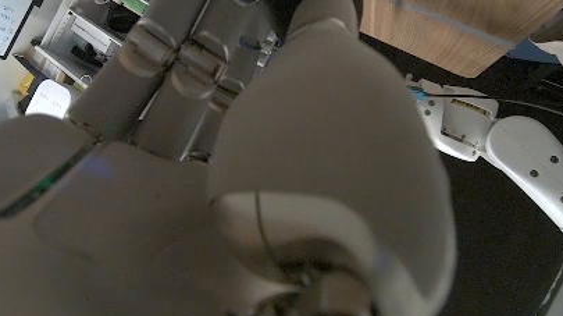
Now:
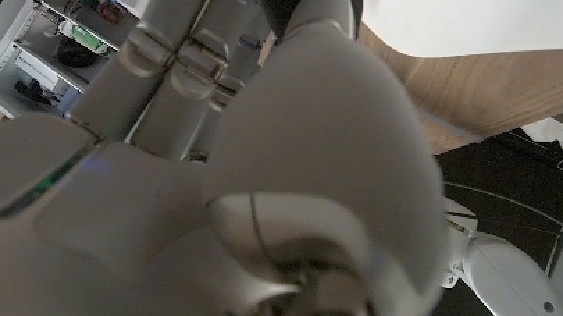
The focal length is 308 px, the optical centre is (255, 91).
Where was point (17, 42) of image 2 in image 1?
[72, 9]
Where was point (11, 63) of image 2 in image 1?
[68, 29]
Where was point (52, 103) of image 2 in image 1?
[105, 65]
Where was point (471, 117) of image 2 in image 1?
[506, 19]
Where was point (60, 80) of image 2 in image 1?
[112, 42]
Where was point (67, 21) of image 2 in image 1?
out of view
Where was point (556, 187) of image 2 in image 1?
out of view
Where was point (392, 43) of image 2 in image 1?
out of view
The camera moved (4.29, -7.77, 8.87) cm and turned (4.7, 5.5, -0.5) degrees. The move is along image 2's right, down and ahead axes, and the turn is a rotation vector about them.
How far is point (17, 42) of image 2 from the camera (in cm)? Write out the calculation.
Same point in image 1: (72, 9)
Lens distortion: small, but non-square pixels can throw off triangulation
Estimated depth ≈ 193.9 cm
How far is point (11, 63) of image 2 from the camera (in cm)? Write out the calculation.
Same point in image 1: (68, 29)
Lens distortion: small
With the camera's turn undone = (68, 29) rotated by (-4.7, -5.5, 0.5) degrees = (28, 50)
Shift in x = 28 - 11 = 17 px
Pixels from centre = 28 - 255 = -227 px
Depth = (focal length × move right - pixels from centre × move ahead) / shift = (308 × 4.29 - (-227) × 8.87) / 17 = (1321.32 - (-2013.49)) / 17 = 3334.81 / 17 = 196.2 cm
